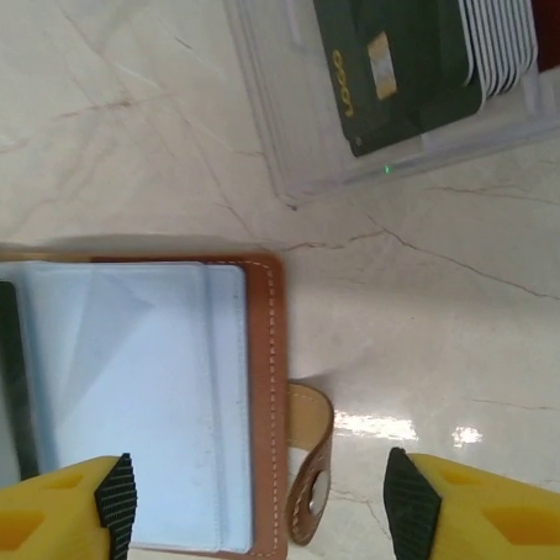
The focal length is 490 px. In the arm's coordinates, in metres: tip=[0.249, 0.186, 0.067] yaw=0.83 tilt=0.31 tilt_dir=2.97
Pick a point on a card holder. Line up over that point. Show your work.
Card holder: at (259, 517)
Going straight down, the gripper lands at: (289, 380)
Error right in the image ≈ -0.009 m
Error up in the image ≈ -0.046 m
Image right, in the arm's axes = (cos(yaw), sin(yaw)) = (cos(0.83), sin(0.83)) = (0.675, 0.738)
Image up, in the arm's axes = (-sin(yaw), cos(yaw)) = (-0.738, 0.675)
Move = error right × image right + error up × image up = -0.009 × (0.675, 0.738) + (-0.046) × (-0.738, 0.675) = (0.028, -0.038) m
Goal = tip + move = (0.249, 0.186) + (0.028, -0.038) = (0.277, 0.148) m
Length of the move = √(0.028² + (-0.038)²) = 0.047 m
Already lined up (within 0.02 m)? 0.047 ≥ 0.02, so no
